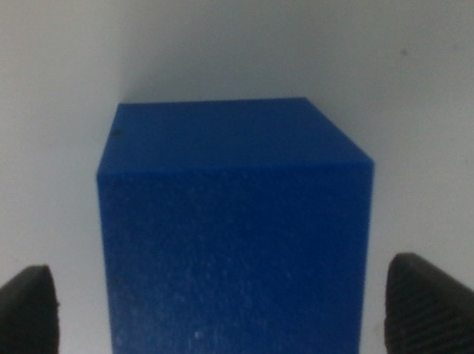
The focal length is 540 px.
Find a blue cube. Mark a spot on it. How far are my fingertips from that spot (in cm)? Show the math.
Where the fingertips would meet: at (225, 306), depth ≈ 11.9 cm
Blue cube: at (235, 178), depth ≈ 11.1 cm
Ahead = object depth - fingertip depth = 11.1 - 11.9 = -0.8 cm
Right of the fingertips ≈ 0.2 cm
Down from the fingertips ≈ -2.9 cm
Total distance = sqrt(ahead^2 + right^2 + down^2) = sqrt((-0.8)^2 + 0.2^2 + (-2.9)^2) = 3.0 cm
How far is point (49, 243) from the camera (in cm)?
15.9
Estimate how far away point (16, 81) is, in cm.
14.8
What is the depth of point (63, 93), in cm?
14.9
